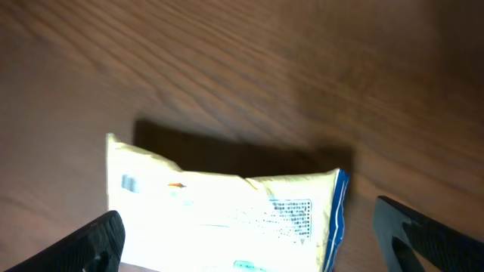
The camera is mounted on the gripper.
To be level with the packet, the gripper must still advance eight centimetres.
